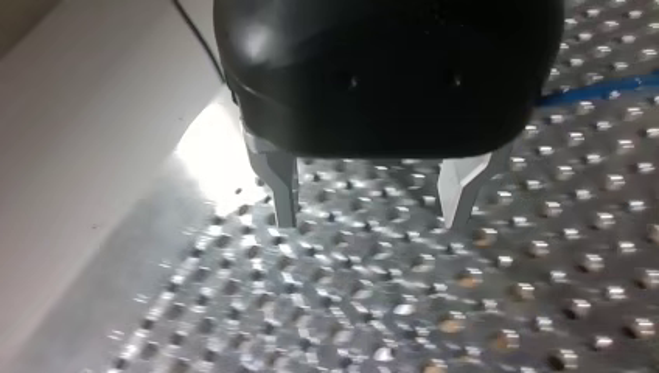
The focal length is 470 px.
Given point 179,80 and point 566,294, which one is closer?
point 566,294

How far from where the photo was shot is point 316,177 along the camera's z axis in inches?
9.73

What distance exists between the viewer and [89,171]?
1407 millimetres

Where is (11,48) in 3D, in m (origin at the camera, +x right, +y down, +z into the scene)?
(-1.381, -0.651, 2.012)

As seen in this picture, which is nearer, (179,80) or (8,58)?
(179,80)

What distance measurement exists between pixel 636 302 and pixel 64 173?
157.3cm

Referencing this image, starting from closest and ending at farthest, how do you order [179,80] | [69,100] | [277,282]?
1. [277,282]
2. [179,80]
3. [69,100]

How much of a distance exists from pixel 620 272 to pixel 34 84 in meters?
2.092

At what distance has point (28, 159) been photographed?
1530 millimetres

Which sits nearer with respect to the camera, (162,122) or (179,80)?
(162,122)

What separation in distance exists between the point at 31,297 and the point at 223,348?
4.032ft

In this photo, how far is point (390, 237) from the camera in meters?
0.214

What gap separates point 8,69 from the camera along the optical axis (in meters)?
1.930

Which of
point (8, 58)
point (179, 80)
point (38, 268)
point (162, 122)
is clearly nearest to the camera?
point (38, 268)

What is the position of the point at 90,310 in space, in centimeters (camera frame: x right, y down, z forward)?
(-12.3, 5.5, 23.9)

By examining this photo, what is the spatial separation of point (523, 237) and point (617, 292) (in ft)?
0.128

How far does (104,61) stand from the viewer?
5.746 ft

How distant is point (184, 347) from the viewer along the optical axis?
0.696 feet

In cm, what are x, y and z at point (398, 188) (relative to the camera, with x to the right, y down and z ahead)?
(3.1, -0.6, 22.8)

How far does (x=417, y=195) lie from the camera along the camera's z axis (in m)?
0.223

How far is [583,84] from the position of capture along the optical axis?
0.759 ft

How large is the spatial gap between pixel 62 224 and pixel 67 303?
122.8 centimetres

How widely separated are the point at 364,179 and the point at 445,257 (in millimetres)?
59
